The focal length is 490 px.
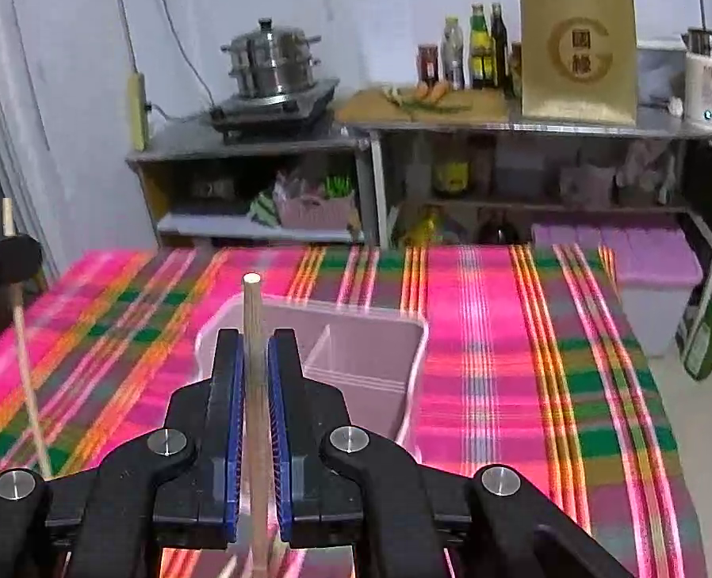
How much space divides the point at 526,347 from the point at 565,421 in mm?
104

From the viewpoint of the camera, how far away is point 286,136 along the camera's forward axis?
3.932 feet

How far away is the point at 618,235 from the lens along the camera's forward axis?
4.345ft

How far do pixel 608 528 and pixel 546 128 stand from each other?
3.022 ft

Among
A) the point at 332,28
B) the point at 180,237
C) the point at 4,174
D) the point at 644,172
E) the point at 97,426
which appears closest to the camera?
the point at 97,426

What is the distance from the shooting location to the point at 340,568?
304 mm

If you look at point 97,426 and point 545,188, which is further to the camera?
point 545,188

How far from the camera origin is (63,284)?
64.3 centimetres

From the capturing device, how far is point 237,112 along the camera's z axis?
1.208 m

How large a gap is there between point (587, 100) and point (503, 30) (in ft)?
1.454

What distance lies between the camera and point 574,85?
0.973 m

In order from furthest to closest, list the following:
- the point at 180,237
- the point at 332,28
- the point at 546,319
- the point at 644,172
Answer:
the point at 180,237, the point at 332,28, the point at 644,172, the point at 546,319

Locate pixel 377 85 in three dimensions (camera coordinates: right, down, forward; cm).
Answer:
(8.9, -64.9, 148.9)

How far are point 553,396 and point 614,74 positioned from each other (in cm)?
86.6

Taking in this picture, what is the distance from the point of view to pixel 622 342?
0.459 meters

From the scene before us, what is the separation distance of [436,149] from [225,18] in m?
0.851

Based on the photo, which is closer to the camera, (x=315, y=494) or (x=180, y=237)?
(x=315, y=494)

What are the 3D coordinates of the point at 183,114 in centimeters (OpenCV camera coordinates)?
(-58.0, -59.7, 152.1)

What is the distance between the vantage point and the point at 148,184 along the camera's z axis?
1.376m

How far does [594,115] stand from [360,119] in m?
0.577

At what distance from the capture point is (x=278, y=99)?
1.212 meters

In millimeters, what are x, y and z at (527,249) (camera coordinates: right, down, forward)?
(234, -47, 633)

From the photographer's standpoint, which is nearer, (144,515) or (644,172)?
(144,515)
